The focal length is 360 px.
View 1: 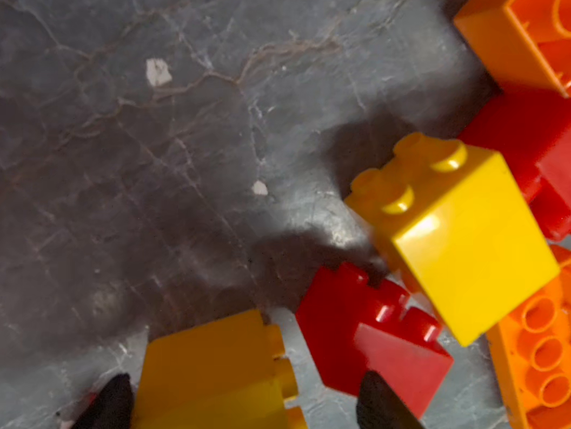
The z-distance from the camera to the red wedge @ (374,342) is 0.100 m.
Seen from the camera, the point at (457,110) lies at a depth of 0.121 m.
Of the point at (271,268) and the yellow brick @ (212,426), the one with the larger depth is the point at (271,268).
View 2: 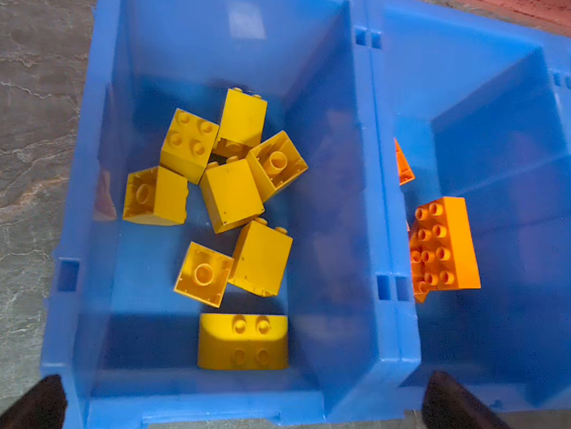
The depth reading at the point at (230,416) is 0.203 m.
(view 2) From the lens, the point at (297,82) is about 0.286 m away.
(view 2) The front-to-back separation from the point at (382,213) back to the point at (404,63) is 0.086 m.
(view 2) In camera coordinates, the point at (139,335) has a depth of 0.240 m.
